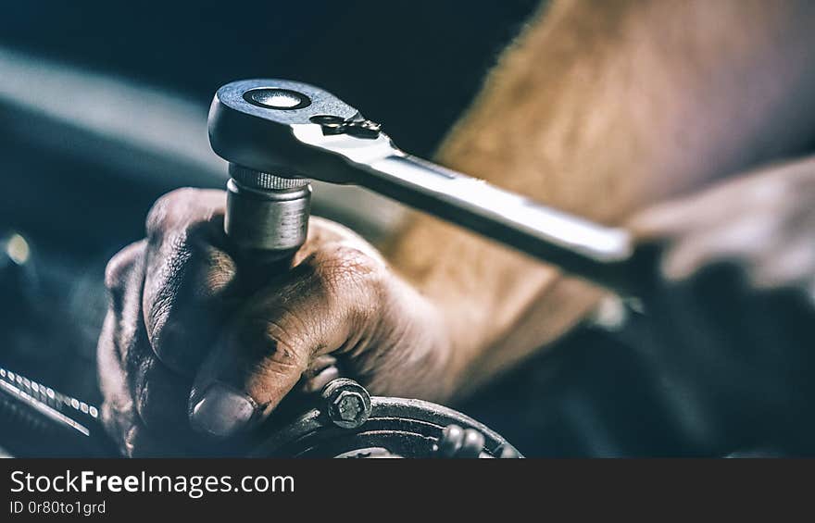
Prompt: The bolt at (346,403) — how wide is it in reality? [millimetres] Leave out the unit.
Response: 15

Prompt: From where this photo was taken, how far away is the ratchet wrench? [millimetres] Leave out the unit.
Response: 337

